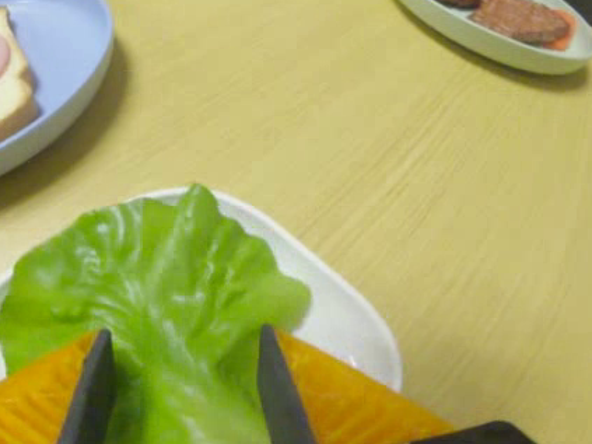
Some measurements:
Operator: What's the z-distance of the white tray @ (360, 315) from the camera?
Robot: Around 18.1 cm.
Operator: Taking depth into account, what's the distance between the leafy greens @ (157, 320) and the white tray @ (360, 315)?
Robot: Around 8.0 cm.
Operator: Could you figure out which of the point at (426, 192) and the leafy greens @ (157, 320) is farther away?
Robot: The point at (426, 192).
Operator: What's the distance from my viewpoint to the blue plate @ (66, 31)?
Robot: Around 23.9 cm.
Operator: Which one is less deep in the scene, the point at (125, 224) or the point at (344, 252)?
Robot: The point at (125, 224).
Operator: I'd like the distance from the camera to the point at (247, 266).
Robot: Around 17.2 cm.
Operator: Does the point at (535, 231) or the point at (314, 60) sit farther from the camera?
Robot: The point at (314, 60).
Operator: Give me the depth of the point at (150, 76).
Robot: Around 25.1 cm.
